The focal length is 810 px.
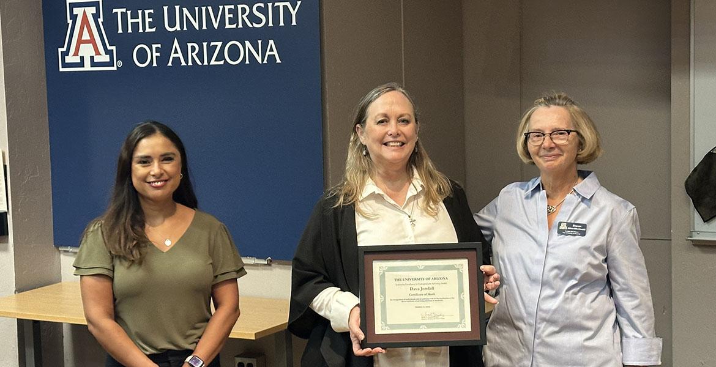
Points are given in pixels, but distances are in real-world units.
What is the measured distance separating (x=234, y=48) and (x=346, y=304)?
6.00 ft

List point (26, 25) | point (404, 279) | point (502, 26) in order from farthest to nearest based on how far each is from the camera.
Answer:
point (502, 26), point (26, 25), point (404, 279)

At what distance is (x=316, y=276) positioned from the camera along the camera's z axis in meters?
2.59

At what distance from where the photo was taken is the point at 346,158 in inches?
153

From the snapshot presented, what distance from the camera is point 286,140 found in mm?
3820

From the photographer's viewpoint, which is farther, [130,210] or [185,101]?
[185,101]

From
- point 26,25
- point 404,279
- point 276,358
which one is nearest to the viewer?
point 404,279

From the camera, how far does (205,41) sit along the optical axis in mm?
3930

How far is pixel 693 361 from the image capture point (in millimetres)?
4645

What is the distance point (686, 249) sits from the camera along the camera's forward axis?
459cm

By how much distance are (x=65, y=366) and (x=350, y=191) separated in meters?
2.61

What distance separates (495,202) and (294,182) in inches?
48.8

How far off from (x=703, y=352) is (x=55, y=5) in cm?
402

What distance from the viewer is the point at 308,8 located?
3.72 metres

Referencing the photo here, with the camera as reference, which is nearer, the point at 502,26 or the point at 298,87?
the point at 298,87

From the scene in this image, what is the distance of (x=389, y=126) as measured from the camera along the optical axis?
101 inches

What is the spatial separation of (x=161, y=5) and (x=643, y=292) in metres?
2.65

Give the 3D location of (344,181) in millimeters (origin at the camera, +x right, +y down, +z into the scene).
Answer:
(-43, -7, 2674)

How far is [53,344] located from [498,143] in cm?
294

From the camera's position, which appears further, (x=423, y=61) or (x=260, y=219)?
(x=423, y=61)

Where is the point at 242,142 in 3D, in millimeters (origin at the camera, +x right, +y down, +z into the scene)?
(-558, -199, 3916)

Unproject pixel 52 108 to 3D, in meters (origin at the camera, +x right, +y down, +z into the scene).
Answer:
(-1.63, -0.40, 4.34)

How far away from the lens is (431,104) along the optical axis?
15.8 feet
